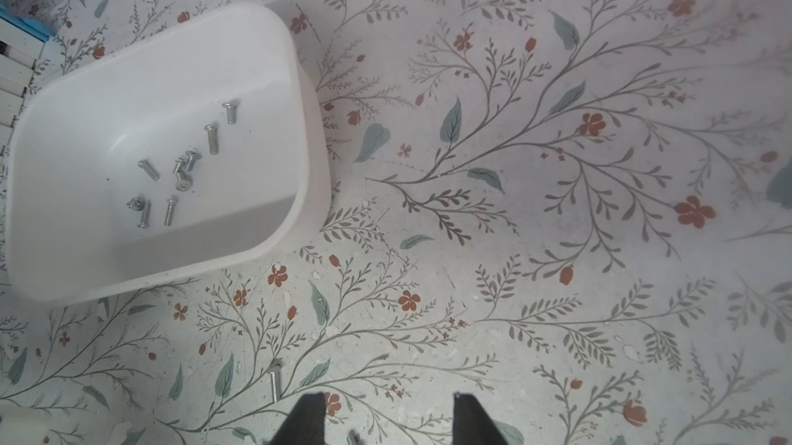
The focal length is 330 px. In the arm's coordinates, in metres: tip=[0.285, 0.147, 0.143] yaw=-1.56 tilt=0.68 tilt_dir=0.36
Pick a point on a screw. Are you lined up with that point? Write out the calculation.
Screw: pixel (212, 129)
Spot straight below the gripper: (440, 342)
Error right in the picture ≈ -0.190 m
Error up in the picture ≈ 0.155 m
Picture right, in the arm's axes = (cos(yaw), sin(yaw)) = (cos(-1.56), sin(-1.56)) = (0.011, -1.000)
Picture up, in the arm's axes = (-sin(yaw), cos(yaw)) = (1.000, 0.011)
Move = error right × picture right + error up × picture up = -0.190 × (0.011, -1.000) + 0.155 × (1.000, 0.011) = (0.153, 0.192) m
New position = tip + move = (0.285, 0.147) + (0.153, 0.192) = (0.438, 0.339) m
Distance to move = √(0.153² + 0.192²) = 0.246 m
Lined up (within 0.02 m)? 0.246 ≥ 0.02, so no
